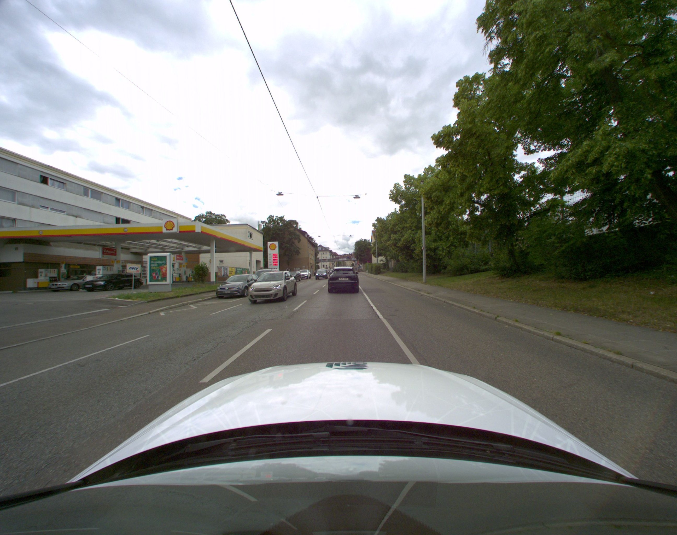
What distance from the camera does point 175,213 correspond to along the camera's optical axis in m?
46.2

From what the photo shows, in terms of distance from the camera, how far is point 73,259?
2716cm

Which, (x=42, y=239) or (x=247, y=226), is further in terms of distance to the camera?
(x=247, y=226)

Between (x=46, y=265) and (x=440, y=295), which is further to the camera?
(x=46, y=265)

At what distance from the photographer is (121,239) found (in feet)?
82.1

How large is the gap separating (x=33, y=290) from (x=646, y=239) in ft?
137

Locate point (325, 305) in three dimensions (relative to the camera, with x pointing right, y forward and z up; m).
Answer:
(-0.75, 10.65, -1.65)

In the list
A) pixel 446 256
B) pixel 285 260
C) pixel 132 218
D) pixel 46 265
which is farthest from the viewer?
pixel 285 260

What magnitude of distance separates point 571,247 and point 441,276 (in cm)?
1289

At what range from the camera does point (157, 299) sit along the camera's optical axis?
1401cm

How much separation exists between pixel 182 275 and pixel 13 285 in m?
14.0

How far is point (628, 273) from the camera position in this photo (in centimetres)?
897

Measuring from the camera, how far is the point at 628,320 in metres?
5.73

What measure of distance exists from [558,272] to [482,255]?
9770 millimetres

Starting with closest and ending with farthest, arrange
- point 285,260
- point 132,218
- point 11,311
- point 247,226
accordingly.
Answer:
point 11,311 < point 132,218 < point 247,226 < point 285,260

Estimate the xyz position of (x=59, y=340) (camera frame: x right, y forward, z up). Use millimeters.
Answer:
(-7596, 6776, -1968)

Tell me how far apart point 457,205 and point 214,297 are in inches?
606

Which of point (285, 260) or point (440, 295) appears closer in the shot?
point (440, 295)

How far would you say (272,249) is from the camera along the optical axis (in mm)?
41786

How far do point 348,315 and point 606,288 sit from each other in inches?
341

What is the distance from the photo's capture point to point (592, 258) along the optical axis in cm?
994

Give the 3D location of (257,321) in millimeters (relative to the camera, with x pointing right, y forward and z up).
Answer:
(-2643, 7823, -1678)

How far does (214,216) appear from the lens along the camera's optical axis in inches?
2458
